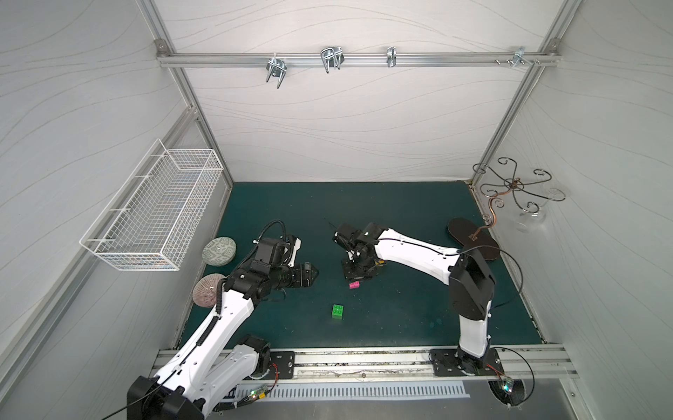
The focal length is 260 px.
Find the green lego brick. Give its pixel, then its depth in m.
(337, 311), 0.819 m
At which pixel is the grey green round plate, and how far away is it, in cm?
(220, 251), 98.1 cm
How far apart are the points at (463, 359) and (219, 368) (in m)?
0.592
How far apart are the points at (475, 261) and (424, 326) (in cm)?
43.0
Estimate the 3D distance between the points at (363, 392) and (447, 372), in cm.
25.0
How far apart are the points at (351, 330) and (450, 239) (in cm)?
53.0
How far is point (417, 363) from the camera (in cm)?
76.5
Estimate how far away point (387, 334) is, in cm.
81.1
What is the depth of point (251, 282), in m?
0.549
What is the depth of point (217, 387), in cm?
49.8
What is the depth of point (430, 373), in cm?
74.7
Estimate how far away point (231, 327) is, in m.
0.485
